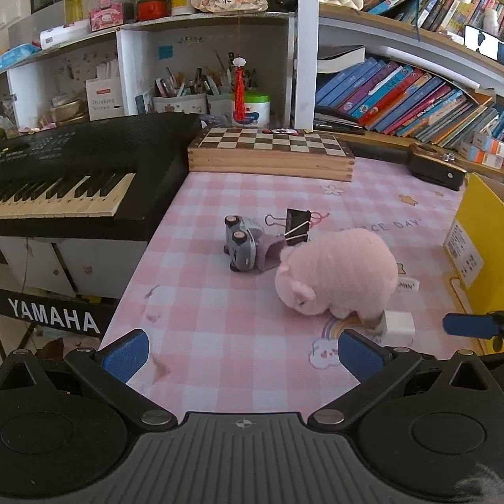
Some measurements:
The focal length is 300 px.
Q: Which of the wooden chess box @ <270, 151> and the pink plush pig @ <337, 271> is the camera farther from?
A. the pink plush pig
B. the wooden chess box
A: B
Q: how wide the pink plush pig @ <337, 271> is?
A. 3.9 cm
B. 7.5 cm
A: B
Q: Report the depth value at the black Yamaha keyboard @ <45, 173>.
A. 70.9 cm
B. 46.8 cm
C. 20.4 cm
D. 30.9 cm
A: B
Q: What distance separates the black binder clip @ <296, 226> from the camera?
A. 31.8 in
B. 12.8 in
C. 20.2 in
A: B
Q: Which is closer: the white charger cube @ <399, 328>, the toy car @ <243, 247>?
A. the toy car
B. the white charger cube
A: B
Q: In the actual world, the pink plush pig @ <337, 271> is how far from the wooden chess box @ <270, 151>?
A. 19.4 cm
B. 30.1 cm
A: B
